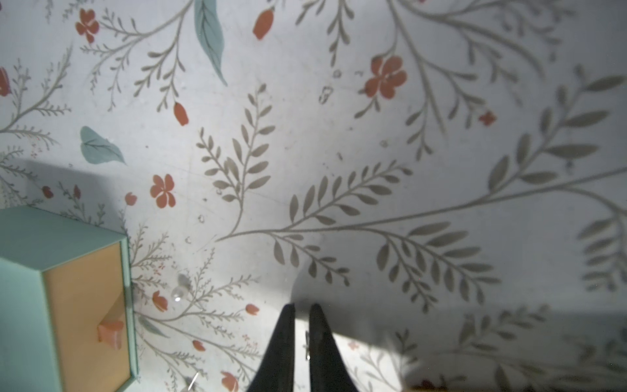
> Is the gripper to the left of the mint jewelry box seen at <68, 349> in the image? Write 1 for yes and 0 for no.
0
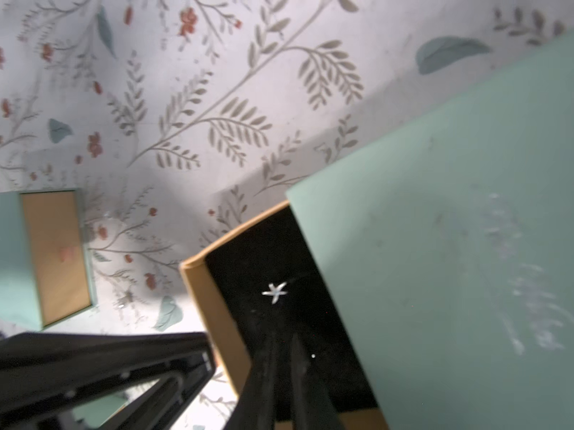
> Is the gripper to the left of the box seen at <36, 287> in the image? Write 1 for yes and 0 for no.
0
